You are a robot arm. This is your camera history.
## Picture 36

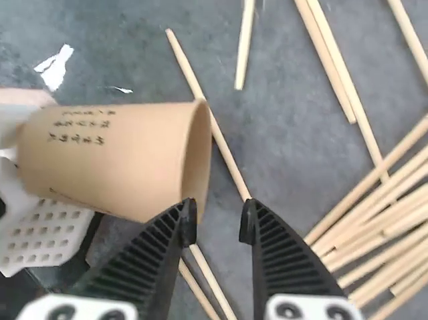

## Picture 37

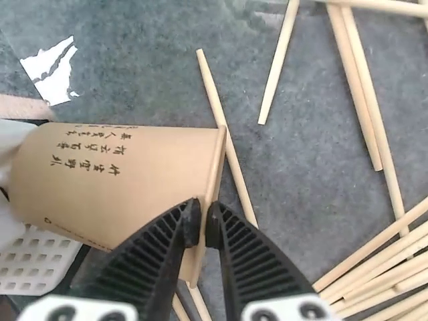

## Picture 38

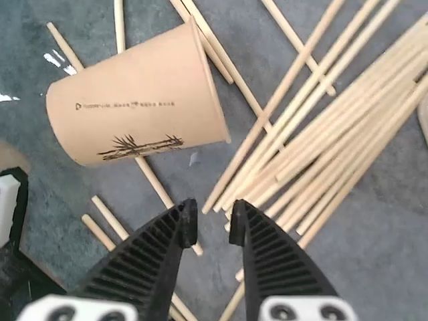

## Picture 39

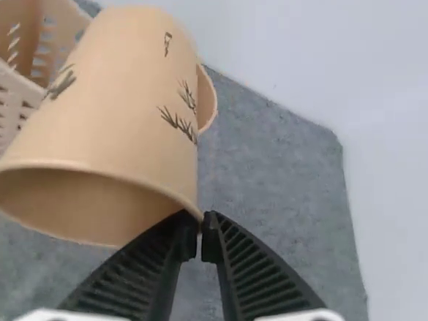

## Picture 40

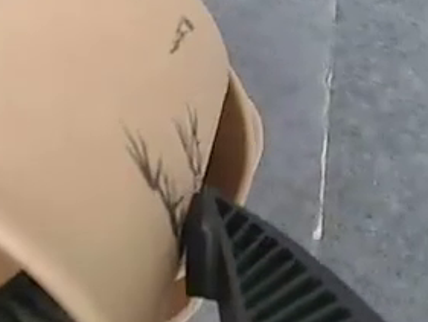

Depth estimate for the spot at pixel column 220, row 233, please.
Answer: around 11.8 cm
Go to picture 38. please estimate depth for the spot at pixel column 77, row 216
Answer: around 23.2 cm
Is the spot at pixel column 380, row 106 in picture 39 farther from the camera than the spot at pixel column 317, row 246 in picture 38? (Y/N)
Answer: Y
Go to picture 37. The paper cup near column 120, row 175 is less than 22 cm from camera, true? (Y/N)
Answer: Y
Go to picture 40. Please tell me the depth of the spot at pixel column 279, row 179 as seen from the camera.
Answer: around 37.8 cm
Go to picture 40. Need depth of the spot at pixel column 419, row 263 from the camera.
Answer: around 39.5 cm
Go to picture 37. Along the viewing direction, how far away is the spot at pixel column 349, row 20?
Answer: around 16.0 cm
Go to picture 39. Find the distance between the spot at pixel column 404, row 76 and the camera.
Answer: around 53.4 cm
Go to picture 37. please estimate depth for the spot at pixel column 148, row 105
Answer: around 17.1 cm
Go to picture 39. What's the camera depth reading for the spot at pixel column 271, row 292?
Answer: around 8.7 cm
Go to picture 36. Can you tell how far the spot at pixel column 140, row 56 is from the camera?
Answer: around 18.9 cm
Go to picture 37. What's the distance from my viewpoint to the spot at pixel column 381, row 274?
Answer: around 18.8 cm
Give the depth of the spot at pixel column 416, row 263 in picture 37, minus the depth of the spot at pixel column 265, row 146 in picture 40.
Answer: -19.5 cm
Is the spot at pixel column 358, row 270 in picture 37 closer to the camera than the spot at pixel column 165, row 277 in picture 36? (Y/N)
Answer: N
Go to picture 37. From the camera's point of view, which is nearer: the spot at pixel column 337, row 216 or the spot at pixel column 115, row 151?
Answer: the spot at pixel column 115, row 151
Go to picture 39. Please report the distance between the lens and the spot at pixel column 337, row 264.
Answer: around 50.2 cm
